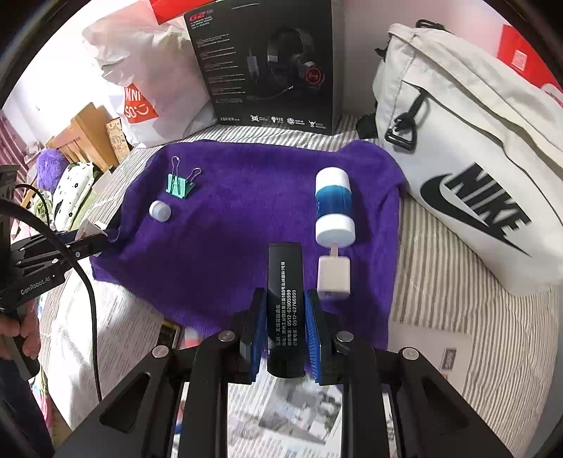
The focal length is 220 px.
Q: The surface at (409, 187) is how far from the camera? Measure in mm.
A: 206 mm
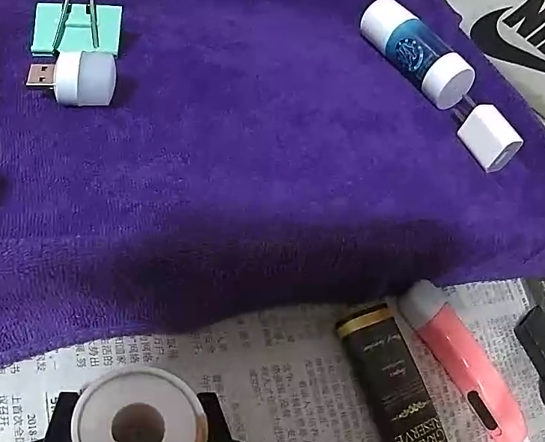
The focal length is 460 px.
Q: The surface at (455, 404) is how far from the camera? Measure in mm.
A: 157 mm
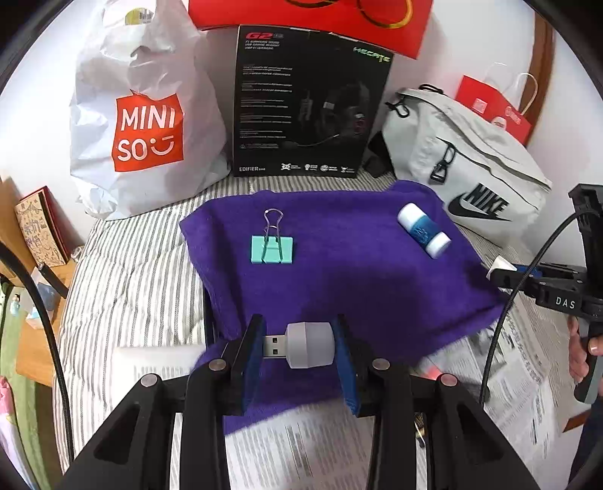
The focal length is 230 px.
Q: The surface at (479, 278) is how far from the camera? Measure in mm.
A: 238 mm
